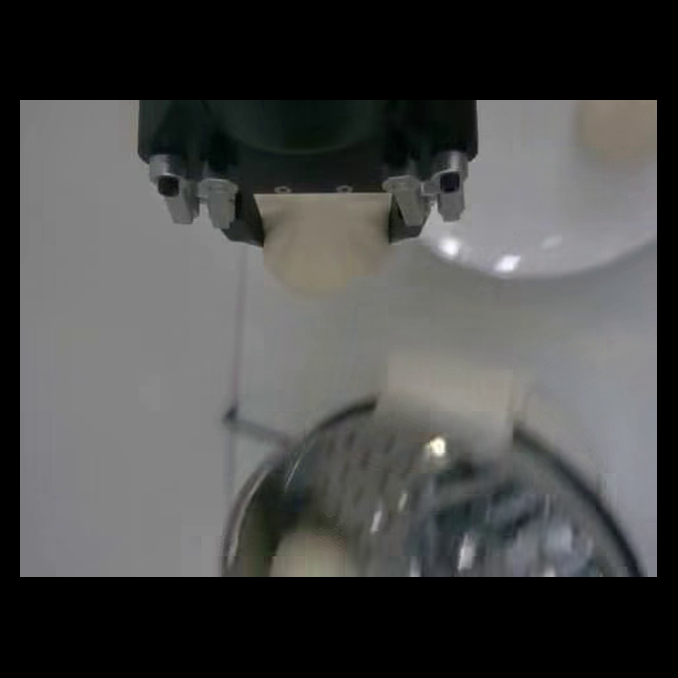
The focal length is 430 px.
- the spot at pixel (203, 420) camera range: 63.7 cm
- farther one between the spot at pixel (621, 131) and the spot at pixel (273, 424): the spot at pixel (273, 424)
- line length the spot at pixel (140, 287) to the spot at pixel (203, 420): 22.3 cm
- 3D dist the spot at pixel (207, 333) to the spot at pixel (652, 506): 55.2 cm
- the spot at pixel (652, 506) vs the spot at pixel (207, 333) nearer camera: the spot at pixel (652, 506)
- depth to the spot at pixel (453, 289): 45.8 cm
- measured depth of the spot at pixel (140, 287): 64.7 cm
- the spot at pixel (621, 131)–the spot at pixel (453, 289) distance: 20.1 cm
